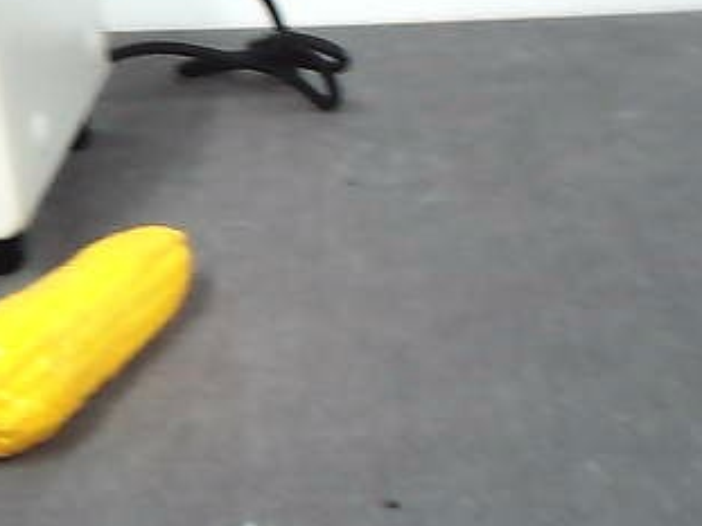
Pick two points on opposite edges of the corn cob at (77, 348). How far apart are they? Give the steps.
True span ≈ 4.3 cm
Endpoints: (24, 287), (107, 383)
Span in the image = √((107 - 24)² + (383 - 287)²) = 127 px
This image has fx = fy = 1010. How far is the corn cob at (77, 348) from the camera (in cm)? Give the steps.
Distance from the camera = focal length · true span / span in the image = 1010 · 4.3 / 127 = 34.2 cm
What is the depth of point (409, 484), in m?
0.322
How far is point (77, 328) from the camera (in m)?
0.342
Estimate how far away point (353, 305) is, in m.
0.414
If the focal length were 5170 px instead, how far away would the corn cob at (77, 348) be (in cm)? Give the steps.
Distance from the camera = focal length · true span / span in the image = 5170 · 4.3 / 127 = 175.0 cm
